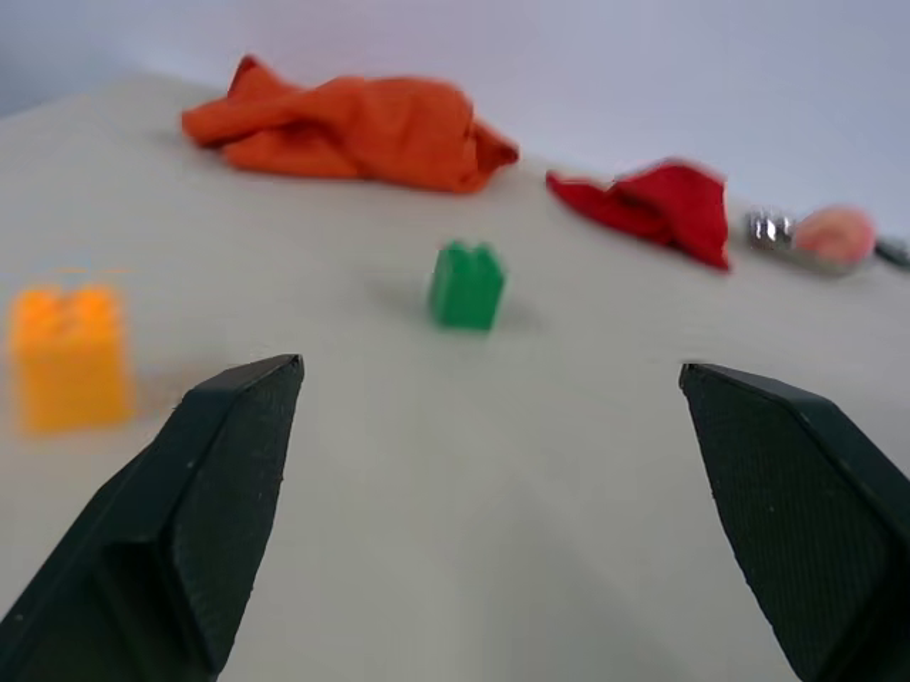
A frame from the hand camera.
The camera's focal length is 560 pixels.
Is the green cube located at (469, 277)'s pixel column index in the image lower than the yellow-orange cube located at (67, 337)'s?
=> no
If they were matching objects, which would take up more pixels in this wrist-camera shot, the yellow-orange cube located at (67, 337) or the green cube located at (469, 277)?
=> the yellow-orange cube
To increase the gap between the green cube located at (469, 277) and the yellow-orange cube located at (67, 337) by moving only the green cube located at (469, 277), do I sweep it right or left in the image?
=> right
